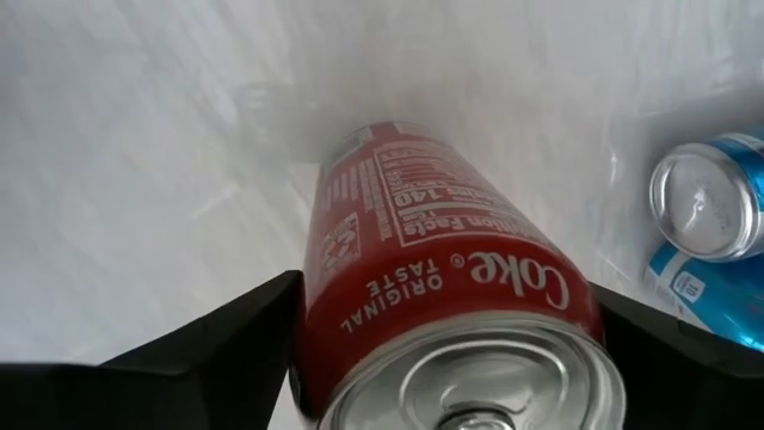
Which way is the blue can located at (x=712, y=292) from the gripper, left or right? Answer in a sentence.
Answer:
With the gripper as reference, the blue can located at (x=712, y=292) sits to the right.
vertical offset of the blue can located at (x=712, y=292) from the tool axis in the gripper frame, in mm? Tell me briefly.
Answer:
The gripper should go 33mm down.
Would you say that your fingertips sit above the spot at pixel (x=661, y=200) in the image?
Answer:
No.
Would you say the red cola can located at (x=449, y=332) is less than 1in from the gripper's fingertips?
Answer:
No.
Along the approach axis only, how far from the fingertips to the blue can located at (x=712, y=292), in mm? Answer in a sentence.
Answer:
Along the tool axis, the blue can located at (x=712, y=292) sits beyond the tool tip by 52mm.
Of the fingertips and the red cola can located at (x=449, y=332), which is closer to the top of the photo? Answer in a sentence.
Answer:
The fingertips are closer to the top edge than the red cola can located at (x=449, y=332).
